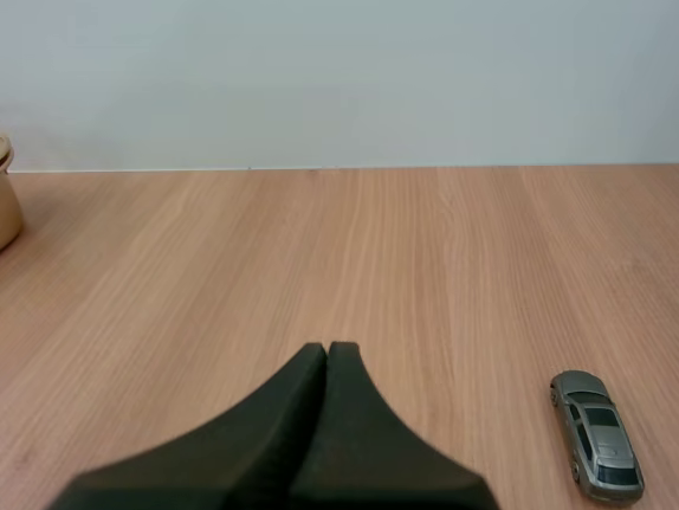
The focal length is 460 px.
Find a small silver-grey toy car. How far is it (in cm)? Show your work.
Location: (606, 469)
Edges: (570, 446), (624, 428)
Apparent size = √((624 − 570)² + (446 − 428)²) = 57 px
Physical size ≈ 2.6 cm
Distance = focal length × physical size / apparent size = 460 × 2.6 / 57 = 21.0 cm
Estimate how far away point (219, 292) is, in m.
0.334
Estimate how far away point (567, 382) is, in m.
0.242
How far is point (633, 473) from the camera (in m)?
0.197
